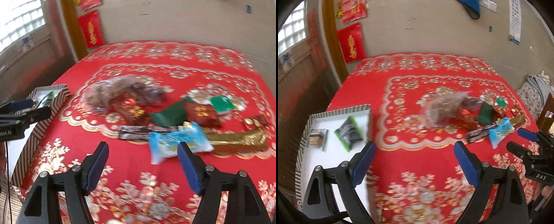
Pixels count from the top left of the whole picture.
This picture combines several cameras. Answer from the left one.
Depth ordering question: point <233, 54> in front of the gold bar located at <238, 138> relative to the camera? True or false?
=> False.
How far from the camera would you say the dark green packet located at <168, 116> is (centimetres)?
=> Somewhere near 21.6 centimetres.
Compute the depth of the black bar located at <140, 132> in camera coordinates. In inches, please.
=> It's 7.9 inches away.
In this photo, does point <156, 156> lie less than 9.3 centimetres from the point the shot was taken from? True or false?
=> False.
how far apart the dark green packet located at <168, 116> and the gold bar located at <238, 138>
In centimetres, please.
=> It comes to 13.1 centimetres.
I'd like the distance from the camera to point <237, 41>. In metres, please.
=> It's roughly 0.403 metres from the lens.
